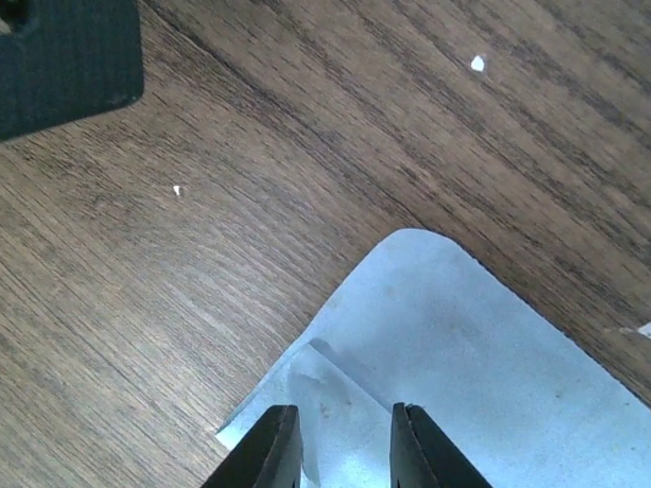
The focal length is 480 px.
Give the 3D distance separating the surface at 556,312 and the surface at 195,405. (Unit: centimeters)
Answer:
9 cm
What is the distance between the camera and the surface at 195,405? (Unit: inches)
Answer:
5 in
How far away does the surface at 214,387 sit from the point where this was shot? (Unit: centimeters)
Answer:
12 cm
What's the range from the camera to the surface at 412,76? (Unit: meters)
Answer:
0.10 m
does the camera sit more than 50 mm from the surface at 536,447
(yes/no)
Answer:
Yes
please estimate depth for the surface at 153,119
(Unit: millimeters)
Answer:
112 mm
